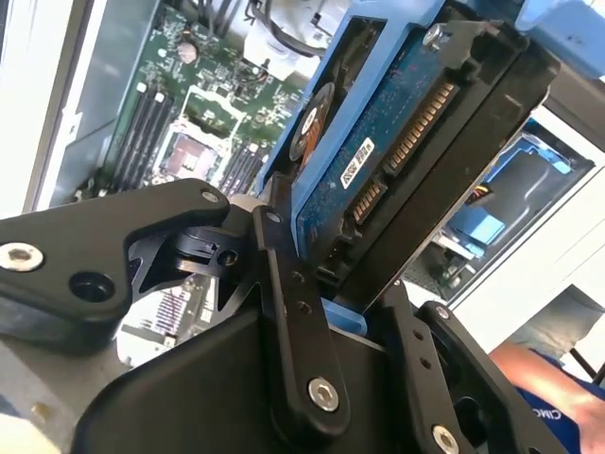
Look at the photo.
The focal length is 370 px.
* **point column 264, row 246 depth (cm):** 9.5
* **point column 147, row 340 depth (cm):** 41.3
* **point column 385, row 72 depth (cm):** 10.7
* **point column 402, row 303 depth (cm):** 10.8
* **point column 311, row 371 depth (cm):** 6.7
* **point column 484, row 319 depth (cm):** 64.2
